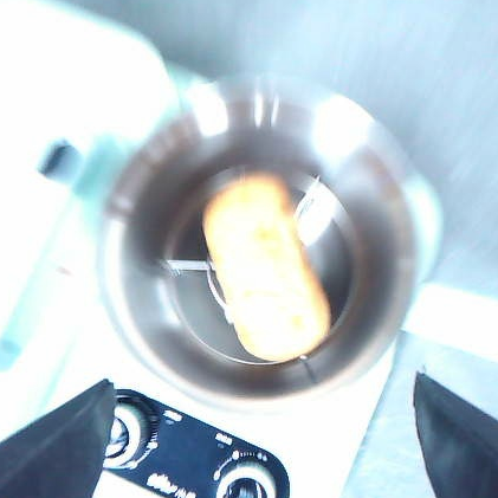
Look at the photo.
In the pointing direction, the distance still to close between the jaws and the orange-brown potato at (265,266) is 0.129 metres.
